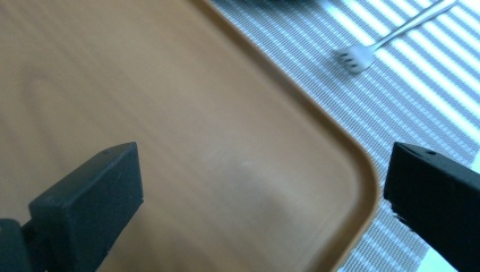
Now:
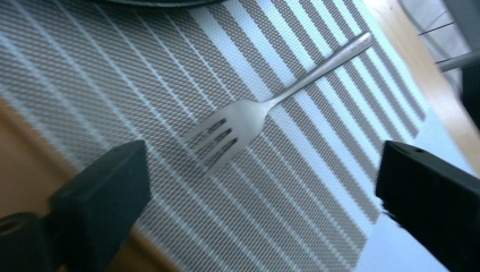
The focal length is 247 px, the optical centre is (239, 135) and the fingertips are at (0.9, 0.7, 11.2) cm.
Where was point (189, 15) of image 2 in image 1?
[315, 1]
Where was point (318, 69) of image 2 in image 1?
[408, 24]
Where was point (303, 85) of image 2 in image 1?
[397, 35]
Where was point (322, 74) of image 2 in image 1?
[411, 27]
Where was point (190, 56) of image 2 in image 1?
[319, 22]
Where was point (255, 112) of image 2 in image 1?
[365, 52]
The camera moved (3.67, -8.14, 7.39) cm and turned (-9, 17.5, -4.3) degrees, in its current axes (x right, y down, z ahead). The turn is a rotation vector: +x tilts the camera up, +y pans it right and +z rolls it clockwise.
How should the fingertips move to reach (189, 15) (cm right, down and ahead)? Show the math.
In image 1: (315, 1)
Lens distortion: small
Without the rotation = (315, 1) rotated by (9, -17.5, 4.3) degrees = (252, -41)
Parallax in x = 252 - 189 = 63 px
Pixels from centre = 252 - 239 = 13 px
Depth = (focal length * move right - pixels from centre * move ahead) / parallax = (247 * 3.67 - 13 * 7.39) / 63 = (906.49 - 96.07) / 63 = 810.42 / 63 = 12.9 cm
Right of the camera = (x - centre x) * depth / focal length = (189 - 239) * 12.9 / 247 = -2.6 cm
Down from the camera = (y - centre y) * depth / focal length = (15 - 135) * 12.9 / 247 = -6.3 cm
Offset = (right, down, depth) - fingertips = (-2.6, -6.3, 12.9) - (0.9, 0.7, 11.2) = (-3.5, -7.0, 1.7) cm
Would the fingertips close on that exact spot? no
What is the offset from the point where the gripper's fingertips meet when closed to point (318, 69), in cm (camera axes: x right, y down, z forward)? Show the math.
In image 1: (408, 24)
Lens distortion: small
Without the rotation = (408, 24) rotated by (9, -17.5, 4.3) degrees = (330, 5)
Parallax in y = 5 - 69 = -64 px
Pixels from centre = 5 - 135 = -130 px
Depth = (focal length * move down - pixels from centre * move ahead) / parallax = (247 * (-8.14) - (-130) * 7.39) / (-64) = (-2010.58 - (-960.7)) / (-64) = -1049.88 / (-64) = 16.4 cm
Right of the camera = (x - centre x) * depth / focal length = (318 - 239) * 16.4 / 247 = 5.2 cm
Down from the camera = (y - centre y) * depth / focal length = (69 - 135) * 16.4 / 247 = -4.4 cm
Offset = (right, down, depth) - fingertips = (5.2, -4.4, 16.4) - (0.9, 0.7, 11.2) = (4.3, -5.1, 5.2) cm
Would the fingertips close on that exact spot? no
